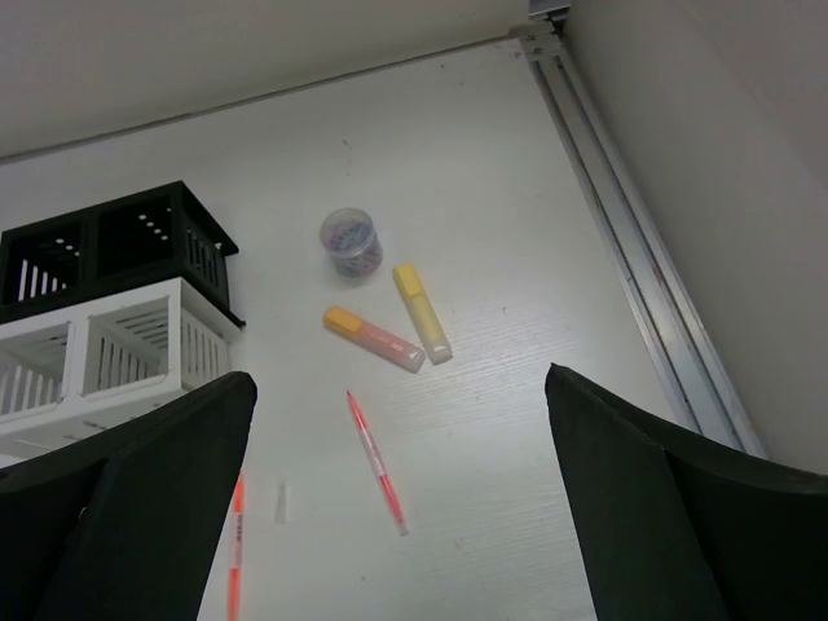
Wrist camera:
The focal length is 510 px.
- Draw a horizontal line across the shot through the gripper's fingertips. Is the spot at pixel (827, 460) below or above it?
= below
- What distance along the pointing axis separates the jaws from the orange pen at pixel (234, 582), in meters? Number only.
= 0.028
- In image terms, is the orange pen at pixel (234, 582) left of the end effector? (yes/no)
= yes
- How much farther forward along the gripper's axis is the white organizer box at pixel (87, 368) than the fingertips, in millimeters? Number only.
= 158
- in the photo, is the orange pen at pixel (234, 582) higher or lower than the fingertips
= lower
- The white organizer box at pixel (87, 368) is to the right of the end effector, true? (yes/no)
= no
